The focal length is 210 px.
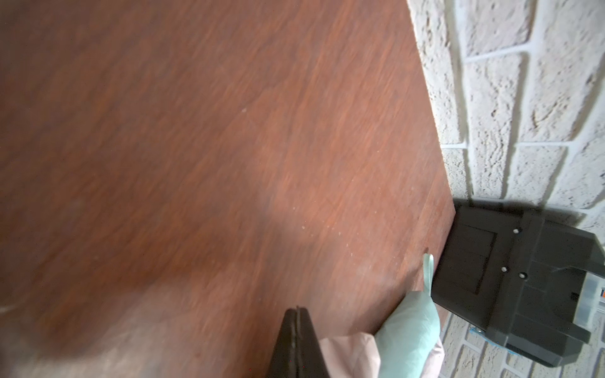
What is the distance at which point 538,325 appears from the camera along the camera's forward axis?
0.983 ft

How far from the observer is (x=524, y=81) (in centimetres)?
19.3

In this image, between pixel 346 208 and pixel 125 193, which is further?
pixel 346 208

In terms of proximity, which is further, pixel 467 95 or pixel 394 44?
pixel 467 95

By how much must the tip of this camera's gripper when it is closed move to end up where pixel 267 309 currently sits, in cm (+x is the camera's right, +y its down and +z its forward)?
(-1.8, 1.3, 2.9)

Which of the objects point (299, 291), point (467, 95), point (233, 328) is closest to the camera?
point (233, 328)

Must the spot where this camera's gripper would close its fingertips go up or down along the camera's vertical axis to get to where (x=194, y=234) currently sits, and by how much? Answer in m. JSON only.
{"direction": "up", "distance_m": 0.035}

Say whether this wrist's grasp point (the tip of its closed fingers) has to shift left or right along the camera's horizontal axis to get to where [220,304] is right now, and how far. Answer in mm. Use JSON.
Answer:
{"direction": "left", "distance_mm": 38}

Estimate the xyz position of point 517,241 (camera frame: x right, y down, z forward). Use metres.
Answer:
(0.349, 0.069, 0.336)

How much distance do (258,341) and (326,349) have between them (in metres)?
0.05

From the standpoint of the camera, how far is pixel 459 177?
14.14 inches

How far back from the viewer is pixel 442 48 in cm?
19.6

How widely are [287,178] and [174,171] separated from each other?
0.176ft

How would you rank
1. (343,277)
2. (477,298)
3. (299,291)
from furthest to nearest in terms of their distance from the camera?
(477,298) → (343,277) → (299,291)

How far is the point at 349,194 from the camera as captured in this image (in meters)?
0.16

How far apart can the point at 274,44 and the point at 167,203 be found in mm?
77

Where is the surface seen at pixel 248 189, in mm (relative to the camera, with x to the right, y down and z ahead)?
(-23, -2, 100)

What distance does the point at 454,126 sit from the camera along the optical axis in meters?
0.27

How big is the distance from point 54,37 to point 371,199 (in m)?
0.18

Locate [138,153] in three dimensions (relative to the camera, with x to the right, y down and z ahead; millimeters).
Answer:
(-53, -13, 70)

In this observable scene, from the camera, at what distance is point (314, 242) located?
0.14 m

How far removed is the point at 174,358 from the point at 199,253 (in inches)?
1.81

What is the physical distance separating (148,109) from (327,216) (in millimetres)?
110

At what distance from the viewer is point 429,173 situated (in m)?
0.26

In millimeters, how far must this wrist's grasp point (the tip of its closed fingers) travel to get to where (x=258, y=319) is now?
38

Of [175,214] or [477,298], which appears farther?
[477,298]

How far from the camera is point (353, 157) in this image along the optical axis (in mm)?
151
